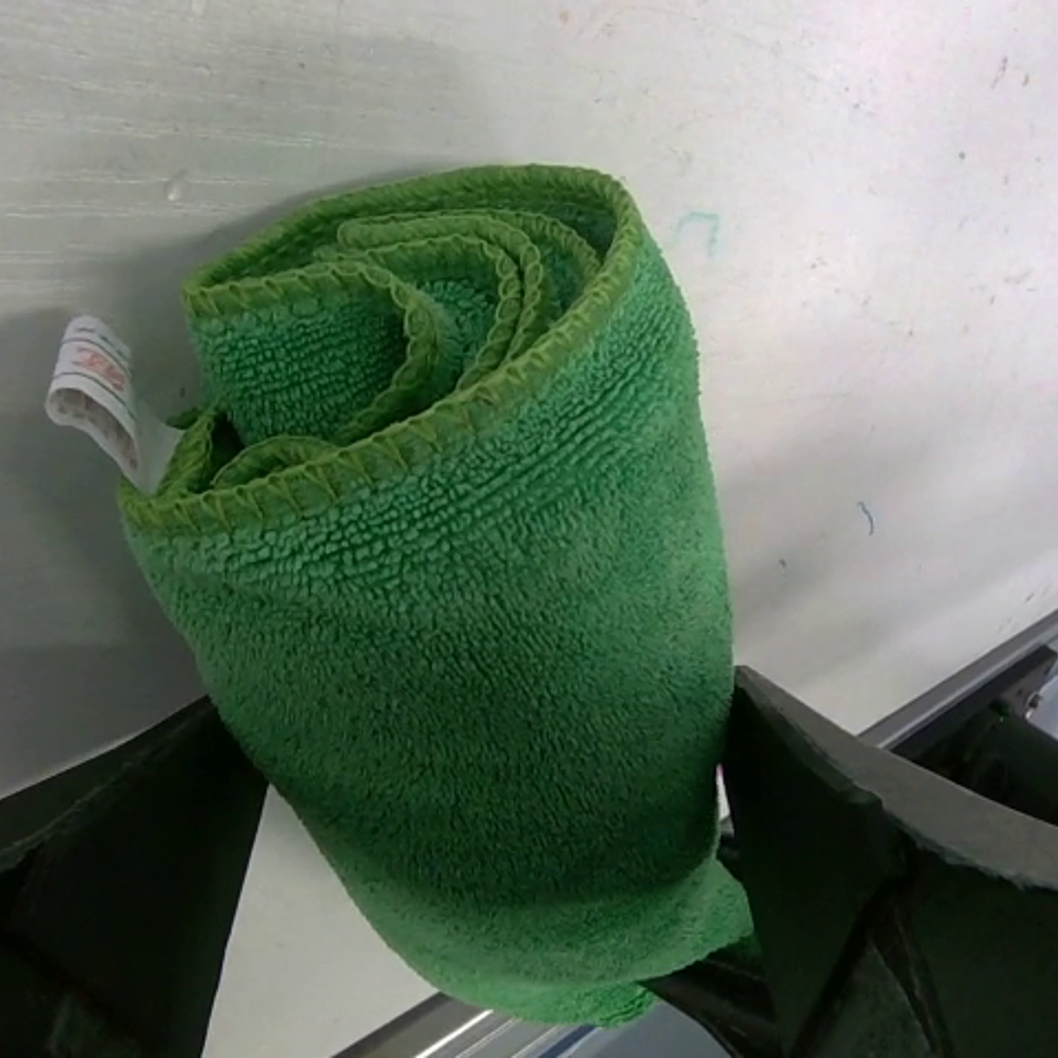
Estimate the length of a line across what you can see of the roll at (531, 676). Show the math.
True size ≈ 12.8 cm
Edges: (293, 216), (682, 967)
Size in the image = sqrt((682 - 293)^2 + (967 - 216)^2) = 846 px
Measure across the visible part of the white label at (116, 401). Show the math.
True size ≈ 1.6 cm
Edges: (57, 355), (175, 447)
Size in the image = sqrt((175 - 57)^2 + (447 - 355)^2) = 150 px
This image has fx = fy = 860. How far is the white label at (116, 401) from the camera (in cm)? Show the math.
Depth = focal length * true size / size in the image = 860 * 1.6 / 150 = 9.2 cm
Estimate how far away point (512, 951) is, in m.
0.120
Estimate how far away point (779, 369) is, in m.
0.213
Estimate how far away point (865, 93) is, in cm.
18.3
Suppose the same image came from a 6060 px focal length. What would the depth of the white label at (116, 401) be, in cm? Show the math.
Depth = focal length * true size / size in the image = 6060 * 1.6 / 150 = 64.6 cm
